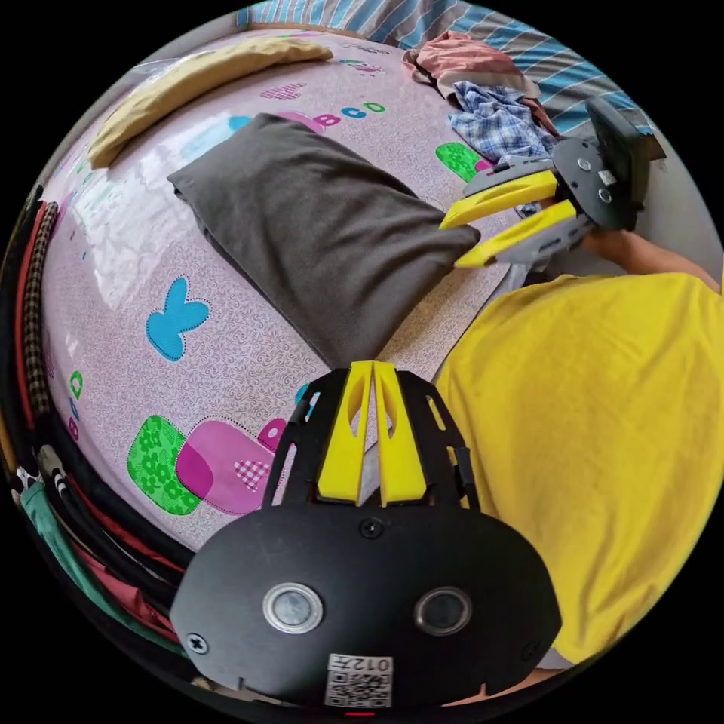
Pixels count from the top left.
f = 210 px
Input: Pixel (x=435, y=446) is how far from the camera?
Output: 7.6 cm
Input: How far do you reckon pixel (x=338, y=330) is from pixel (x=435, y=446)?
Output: 17.6 cm
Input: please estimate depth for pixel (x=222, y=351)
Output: 21.4 cm
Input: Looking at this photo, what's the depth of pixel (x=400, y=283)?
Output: 22.5 cm
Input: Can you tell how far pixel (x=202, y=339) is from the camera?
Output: 20.6 cm
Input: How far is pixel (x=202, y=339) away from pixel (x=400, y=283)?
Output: 24.1 cm
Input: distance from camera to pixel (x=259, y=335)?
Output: 22.4 cm
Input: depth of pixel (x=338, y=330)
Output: 22.7 cm
